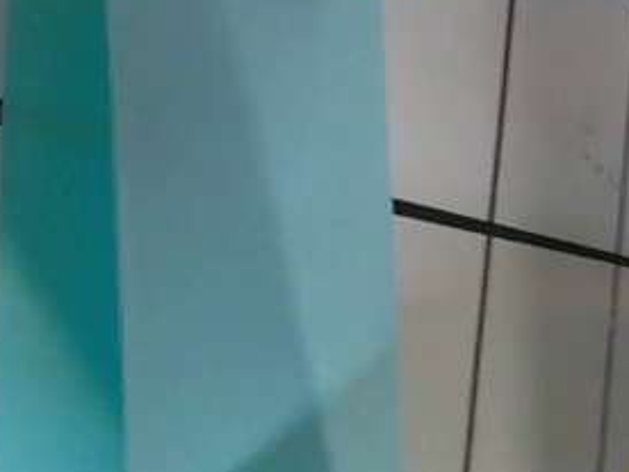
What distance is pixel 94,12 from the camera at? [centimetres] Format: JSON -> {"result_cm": 14.6}
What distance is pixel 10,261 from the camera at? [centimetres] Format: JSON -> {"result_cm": 13.7}
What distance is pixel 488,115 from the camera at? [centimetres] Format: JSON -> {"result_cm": 25.5}
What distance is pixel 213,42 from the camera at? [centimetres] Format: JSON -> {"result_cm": 16.7}
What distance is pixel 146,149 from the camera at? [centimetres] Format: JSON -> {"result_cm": 15.6}
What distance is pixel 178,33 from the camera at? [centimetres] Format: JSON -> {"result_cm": 16.0}
